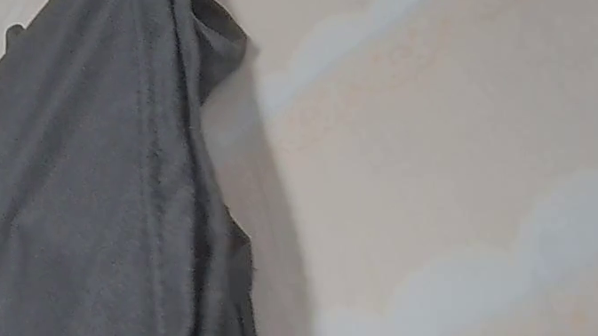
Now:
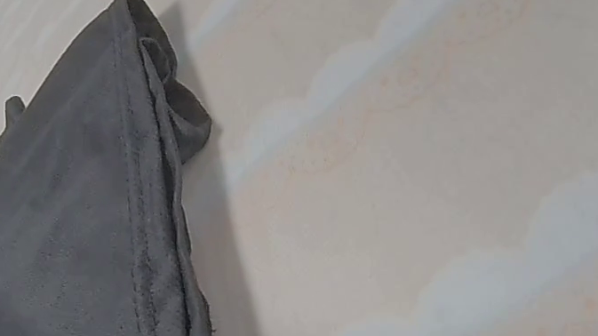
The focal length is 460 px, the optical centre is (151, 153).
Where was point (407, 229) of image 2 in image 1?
[499, 153]
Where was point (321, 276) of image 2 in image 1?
[392, 208]
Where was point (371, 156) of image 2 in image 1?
[451, 72]
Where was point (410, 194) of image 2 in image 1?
[500, 113]
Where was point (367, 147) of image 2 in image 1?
[445, 62]
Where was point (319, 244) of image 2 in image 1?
[389, 171]
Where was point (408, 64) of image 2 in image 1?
out of view
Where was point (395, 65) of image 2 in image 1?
out of view
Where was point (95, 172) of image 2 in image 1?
[111, 92]
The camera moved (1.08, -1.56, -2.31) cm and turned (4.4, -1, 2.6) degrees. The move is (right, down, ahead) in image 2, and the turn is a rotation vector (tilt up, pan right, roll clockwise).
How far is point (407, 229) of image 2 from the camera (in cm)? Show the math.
In image 1: (499, 153)
Lens distortion: too large to triangulate
Estimated depth ≈ 10.2 cm
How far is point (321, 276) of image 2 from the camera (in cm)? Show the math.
In image 1: (392, 208)
Lens distortion: too large to triangulate
Estimated depth ≈ 11.6 cm
